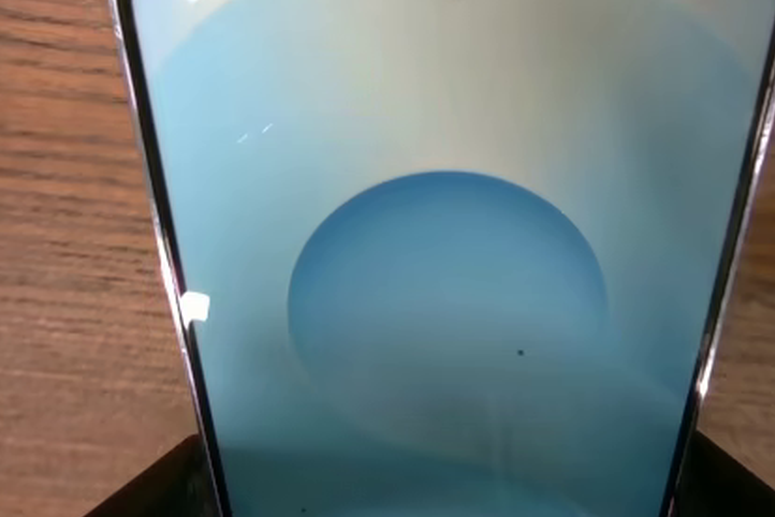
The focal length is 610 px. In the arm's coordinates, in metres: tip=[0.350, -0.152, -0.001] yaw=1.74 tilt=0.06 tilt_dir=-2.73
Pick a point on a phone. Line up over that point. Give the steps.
Phone: pixel (452, 100)
Where the gripper would land: (437, 467)
Offset right in the picture ≈ 0.002 m
Offset up in the picture ≈ 0.057 m
Picture right, in the arm's axes = (cos(yaw), sin(yaw)) = (cos(1.74), sin(1.74)) = (-0.168, 0.986)
Picture up, in the arm's axes = (-sin(yaw), cos(yaw)) = (-0.986, -0.168)
Move = offset right × picture right + offset up × picture up = 0.002 × (-0.168, 0.986) + 0.057 × (-0.986, -0.168) = (-0.057, -0.008) m
New position = tip + move = (0.350, -0.152) + (-0.057, -0.008) = (0.293, -0.160) m
Distance to move = √((-0.057)² + (-0.008)²) = 0.058 m
Lined up to begin with (within 0.02 m)? 0.058 ≥ 0.02, so no
